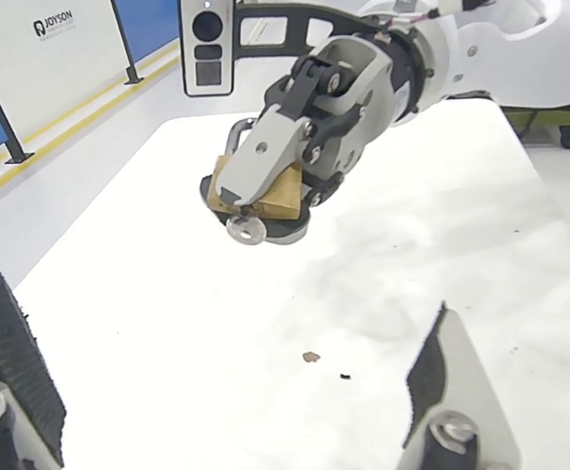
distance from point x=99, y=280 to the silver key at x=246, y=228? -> 12.6 inches
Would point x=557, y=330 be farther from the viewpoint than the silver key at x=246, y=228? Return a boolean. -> True
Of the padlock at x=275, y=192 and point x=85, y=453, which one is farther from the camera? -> Point x=85, y=453
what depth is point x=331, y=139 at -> 8.5 inches
